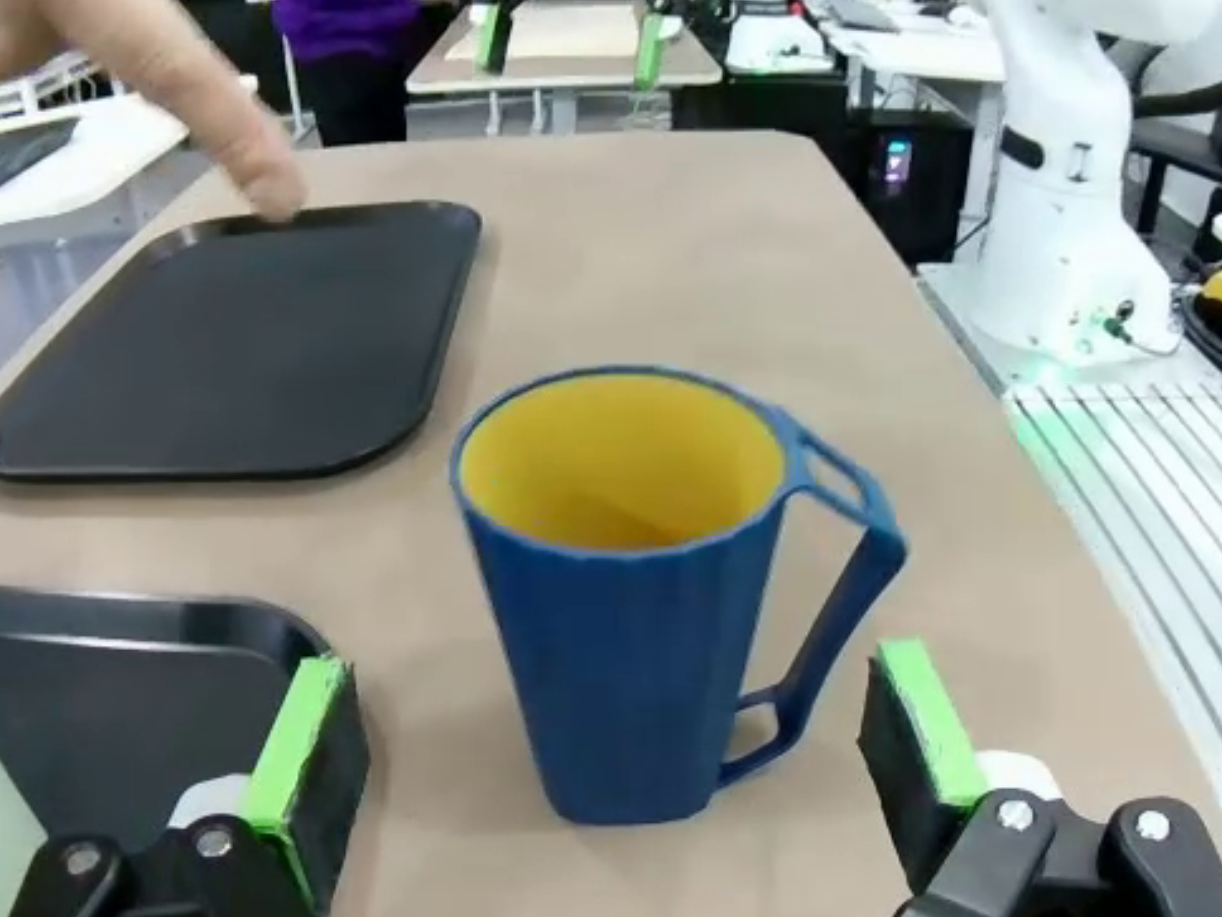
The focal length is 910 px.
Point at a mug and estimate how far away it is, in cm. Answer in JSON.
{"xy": [622, 491], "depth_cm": 25.6}
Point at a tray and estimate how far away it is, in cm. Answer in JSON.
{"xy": [246, 352], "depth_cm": 49.9}
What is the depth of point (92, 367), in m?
0.493
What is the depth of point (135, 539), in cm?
36.5
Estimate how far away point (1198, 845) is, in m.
0.084
